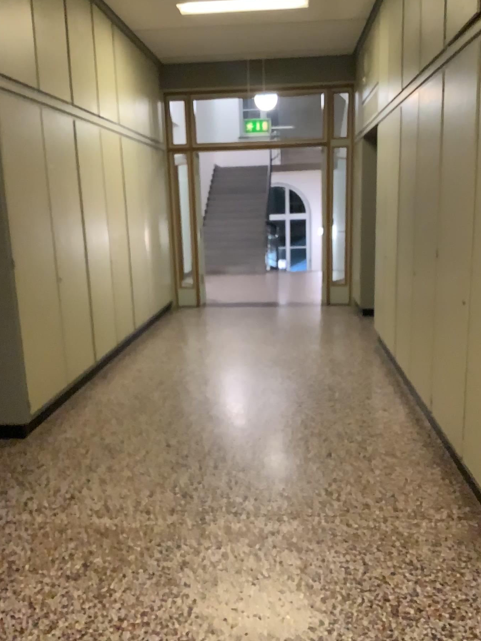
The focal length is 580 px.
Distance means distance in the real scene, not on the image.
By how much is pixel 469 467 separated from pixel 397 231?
2.20 m

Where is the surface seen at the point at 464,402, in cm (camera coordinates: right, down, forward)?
(112, 41, 290)

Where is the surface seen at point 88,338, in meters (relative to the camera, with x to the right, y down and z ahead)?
(-1.27, 0.15, 4.84)

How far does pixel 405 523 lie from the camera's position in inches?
105

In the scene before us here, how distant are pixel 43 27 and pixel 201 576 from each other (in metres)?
3.72

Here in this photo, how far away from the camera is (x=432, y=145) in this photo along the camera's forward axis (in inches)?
134

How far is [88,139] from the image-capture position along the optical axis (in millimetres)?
4846

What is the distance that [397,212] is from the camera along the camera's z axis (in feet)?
14.9

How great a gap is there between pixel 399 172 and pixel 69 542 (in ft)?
11.4

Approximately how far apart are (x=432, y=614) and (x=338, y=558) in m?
0.44

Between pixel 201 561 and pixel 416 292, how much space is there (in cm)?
232

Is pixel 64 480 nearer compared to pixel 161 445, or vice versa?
pixel 64 480

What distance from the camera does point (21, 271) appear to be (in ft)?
11.9

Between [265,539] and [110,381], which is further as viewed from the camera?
[110,381]

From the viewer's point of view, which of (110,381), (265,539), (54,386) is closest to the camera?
(265,539)

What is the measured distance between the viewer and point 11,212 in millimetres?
3509

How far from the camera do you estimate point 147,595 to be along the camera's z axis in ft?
7.32

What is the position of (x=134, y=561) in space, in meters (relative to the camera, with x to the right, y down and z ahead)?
(-0.45, 1.01, 2.45)

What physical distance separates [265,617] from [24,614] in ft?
2.94

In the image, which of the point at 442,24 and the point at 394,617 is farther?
the point at 442,24

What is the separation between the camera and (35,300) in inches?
151

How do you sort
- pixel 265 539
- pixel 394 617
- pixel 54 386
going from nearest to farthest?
1. pixel 394 617
2. pixel 265 539
3. pixel 54 386

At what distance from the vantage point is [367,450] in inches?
134
